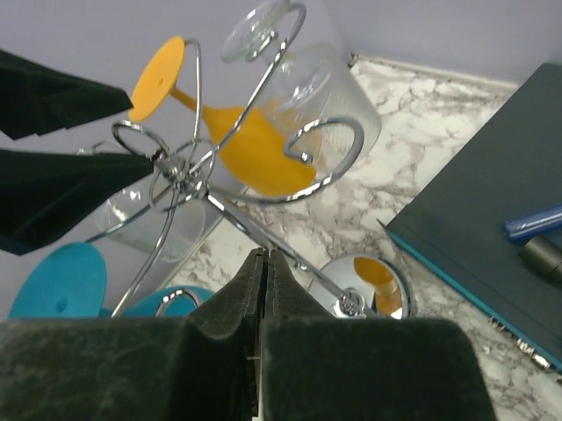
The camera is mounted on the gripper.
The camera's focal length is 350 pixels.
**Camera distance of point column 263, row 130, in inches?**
12.0

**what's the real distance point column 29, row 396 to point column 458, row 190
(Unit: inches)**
17.4

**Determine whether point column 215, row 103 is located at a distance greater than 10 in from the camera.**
yep

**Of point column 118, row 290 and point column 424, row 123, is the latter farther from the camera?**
nope

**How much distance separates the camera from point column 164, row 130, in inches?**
23.0

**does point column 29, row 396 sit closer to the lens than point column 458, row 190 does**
yep

